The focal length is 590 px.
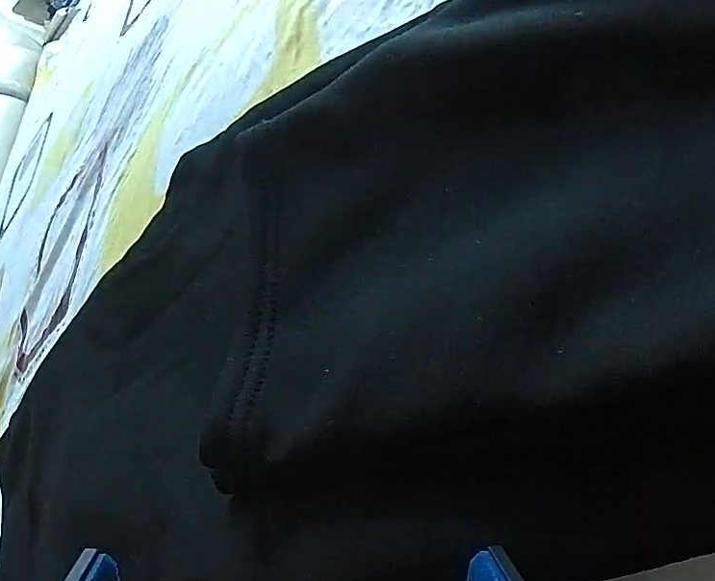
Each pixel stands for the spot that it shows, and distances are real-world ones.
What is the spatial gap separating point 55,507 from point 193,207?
0.184 meters

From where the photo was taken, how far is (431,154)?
0.171m

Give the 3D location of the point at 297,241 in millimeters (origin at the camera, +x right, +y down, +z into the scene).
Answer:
(-20, -17, 205)

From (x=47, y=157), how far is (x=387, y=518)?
0.941 meters

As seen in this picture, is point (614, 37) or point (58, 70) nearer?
point (614, 37)

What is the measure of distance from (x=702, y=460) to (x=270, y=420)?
0.126 metres

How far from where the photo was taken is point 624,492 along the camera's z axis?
10.5cm

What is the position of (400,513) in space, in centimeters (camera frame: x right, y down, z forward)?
(1.2, 5.5, 14.1)

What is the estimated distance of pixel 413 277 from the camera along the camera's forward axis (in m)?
0.159

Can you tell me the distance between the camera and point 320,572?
0.151 metres

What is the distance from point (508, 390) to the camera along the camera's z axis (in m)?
0.125

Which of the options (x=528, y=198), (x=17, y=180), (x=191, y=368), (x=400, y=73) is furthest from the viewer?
(x=17, y=180)

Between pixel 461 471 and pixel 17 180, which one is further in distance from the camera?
pixel 17 180

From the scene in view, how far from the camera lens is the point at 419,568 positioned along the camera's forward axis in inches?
5.26

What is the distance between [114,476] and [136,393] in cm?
4.2

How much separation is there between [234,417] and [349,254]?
6.5cm

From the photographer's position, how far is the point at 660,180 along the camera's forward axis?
11.5 cm

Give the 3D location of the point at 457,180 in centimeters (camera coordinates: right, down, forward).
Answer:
(2.7, -3.1, 16.0)

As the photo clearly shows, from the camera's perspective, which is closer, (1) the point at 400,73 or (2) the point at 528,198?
(2) the point at 528,198

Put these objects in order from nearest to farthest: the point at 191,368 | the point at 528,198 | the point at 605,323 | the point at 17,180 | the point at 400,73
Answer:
the point at 605,323
the point at 528,198
the point at 400,73
the point at 191,368
the point at 17,180

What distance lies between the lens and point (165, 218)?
291 millimetres

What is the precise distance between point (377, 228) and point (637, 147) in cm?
8.1

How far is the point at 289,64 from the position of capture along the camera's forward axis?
11.34 inches
